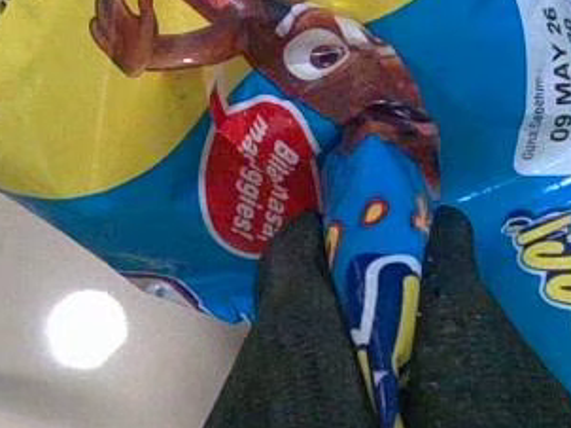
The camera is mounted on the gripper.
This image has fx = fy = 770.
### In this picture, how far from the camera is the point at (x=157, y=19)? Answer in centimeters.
9.1cm

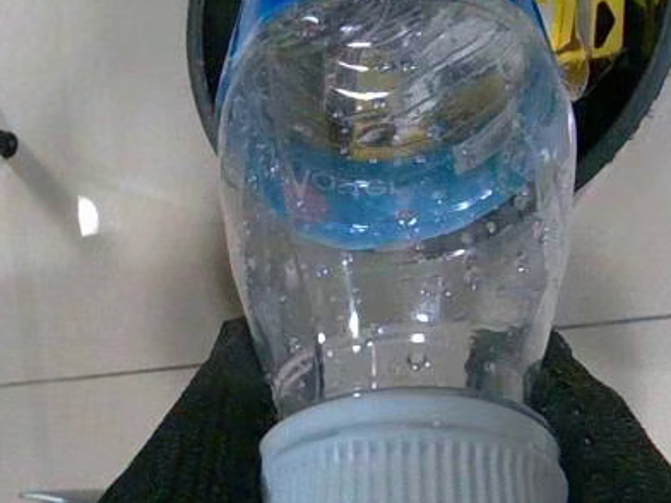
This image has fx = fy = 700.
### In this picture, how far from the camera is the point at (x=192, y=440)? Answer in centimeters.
6.6cm

